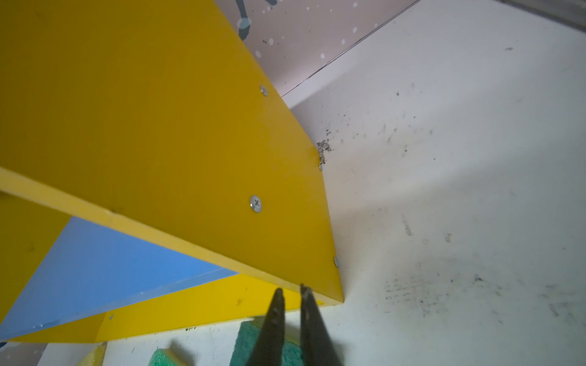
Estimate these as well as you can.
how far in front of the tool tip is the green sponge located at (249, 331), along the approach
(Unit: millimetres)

Roughly 69mm ahead of the tips.

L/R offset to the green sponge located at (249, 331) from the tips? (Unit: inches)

Probably 1.8in to the left.

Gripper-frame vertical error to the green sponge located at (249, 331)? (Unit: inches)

Go 5.9in down.

